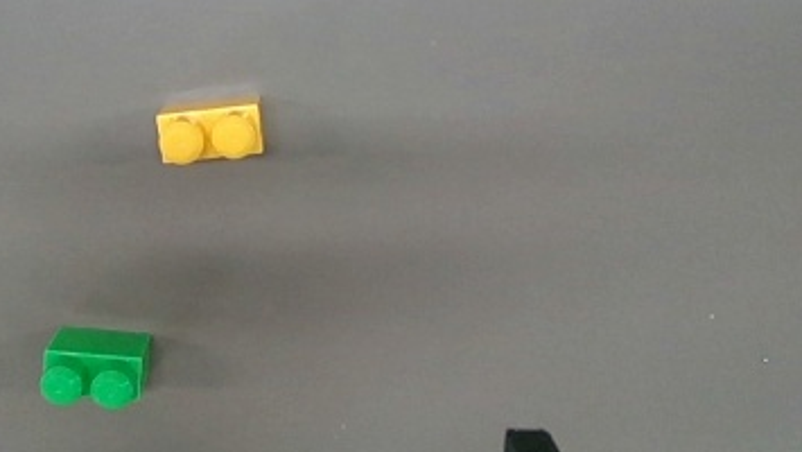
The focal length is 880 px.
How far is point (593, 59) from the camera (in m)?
0.57
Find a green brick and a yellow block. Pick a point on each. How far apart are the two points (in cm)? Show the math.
Green brick: pixel (100, 364), depth ~ 55.9 cm
Yellow block: pixel (195, 134), depth ~ 52.8 cm
Gap across the image ~ 16.2 cm
Depth gap = 55.9 - 52.8 = 3.1 cm
Straight-line distance = sqrt(gap across the image**2 + depth gap**2) = sqrt(16.2**2 + 3.1**2) = 16.5 cm
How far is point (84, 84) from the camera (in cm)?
56.4
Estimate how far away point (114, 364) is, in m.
0.56
